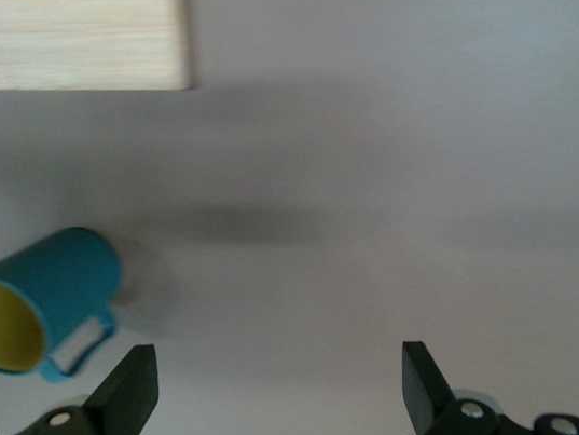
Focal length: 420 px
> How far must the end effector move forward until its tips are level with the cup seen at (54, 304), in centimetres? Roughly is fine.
The cup seen at (54, 304) is 13 cm ahead.
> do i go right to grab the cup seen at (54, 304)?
No.
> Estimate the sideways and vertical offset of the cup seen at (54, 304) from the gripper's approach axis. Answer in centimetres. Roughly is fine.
The gripper should go 17 cm to the left and 3 cm down.
